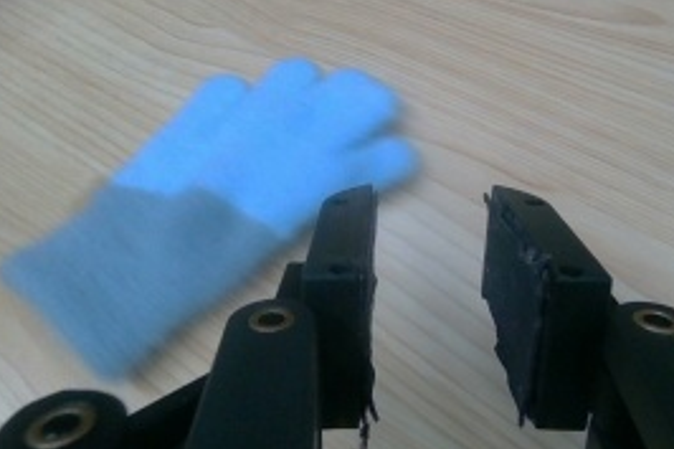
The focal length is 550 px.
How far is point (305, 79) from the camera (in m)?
0.205
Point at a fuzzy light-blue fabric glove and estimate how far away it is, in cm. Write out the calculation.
Position in the image: (272, 143)
Edges: (42, 314), (375, 82)
Size in the image = sqrt((375 - 42)^2 + (314 - 82)^2) = 406 px
Physical size: about 12.7 cm
Distance = focal length * physical size / size in the image = 550 * 12.7 / 406 = 17.2 cm
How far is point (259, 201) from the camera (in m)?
0.172
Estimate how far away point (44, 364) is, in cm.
16.5
